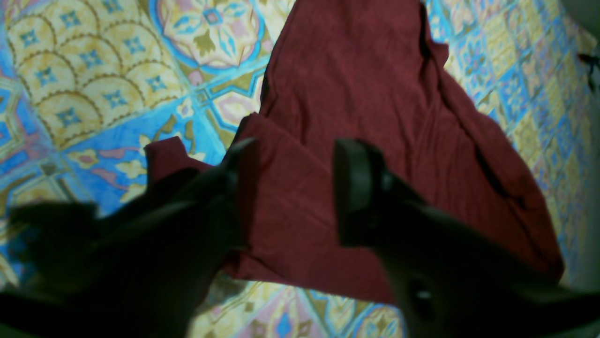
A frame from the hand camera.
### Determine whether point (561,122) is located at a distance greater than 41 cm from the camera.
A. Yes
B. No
A

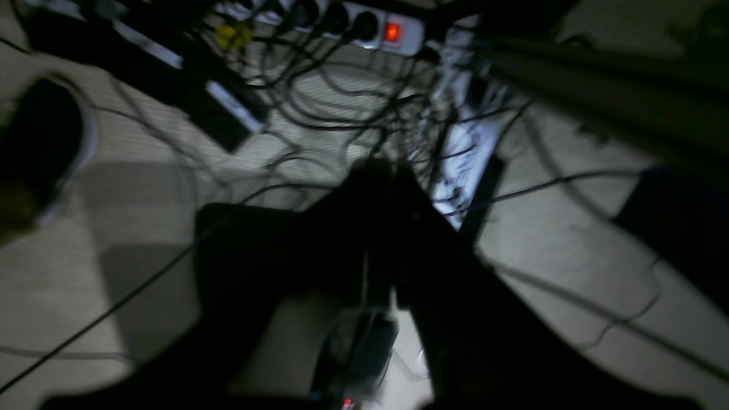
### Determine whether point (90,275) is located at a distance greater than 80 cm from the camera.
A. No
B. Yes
A

